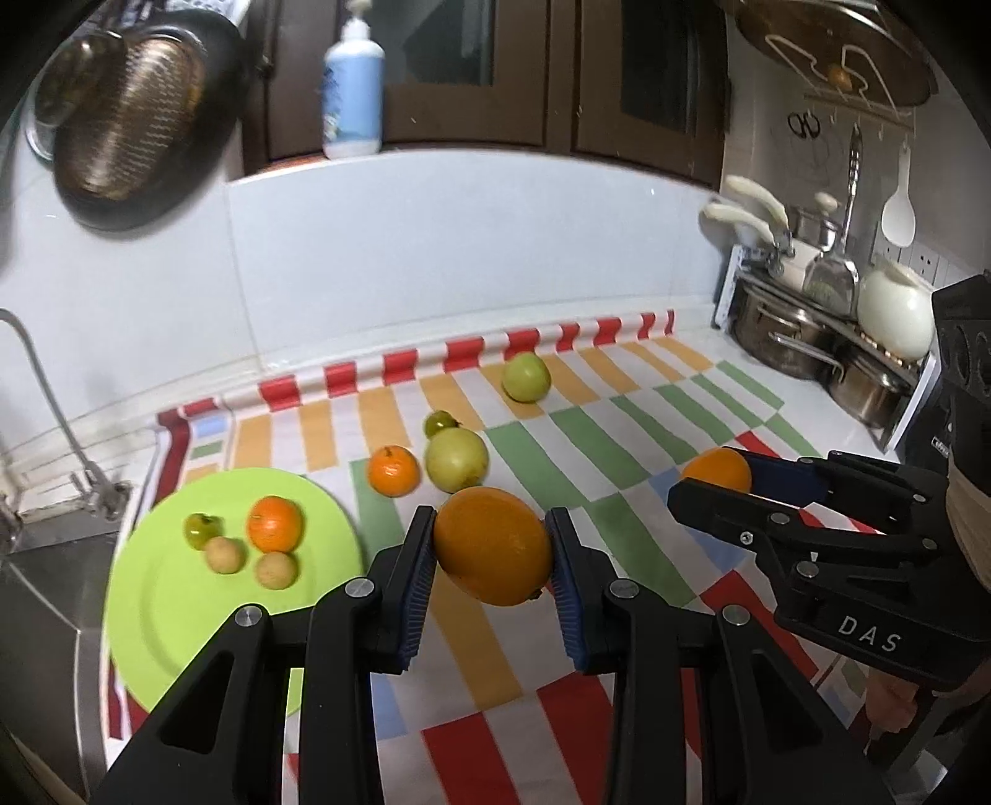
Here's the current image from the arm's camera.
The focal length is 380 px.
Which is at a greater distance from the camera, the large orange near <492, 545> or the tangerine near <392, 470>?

the tangerine

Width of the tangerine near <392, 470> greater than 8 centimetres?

nope

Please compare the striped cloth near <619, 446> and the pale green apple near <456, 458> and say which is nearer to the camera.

the pale green apple

